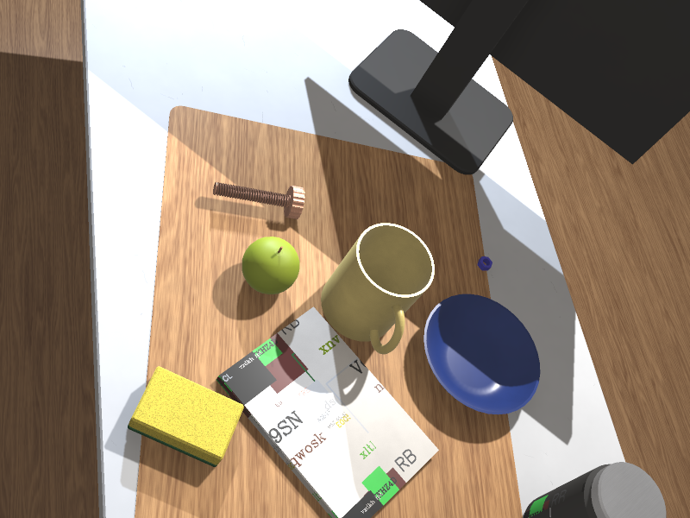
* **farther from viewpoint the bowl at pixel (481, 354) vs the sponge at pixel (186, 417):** The bowl.
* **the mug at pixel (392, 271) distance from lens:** 98.7 cm.
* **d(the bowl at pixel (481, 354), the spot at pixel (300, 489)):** 28.8 cm.
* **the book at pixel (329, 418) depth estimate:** 89.2 cm.
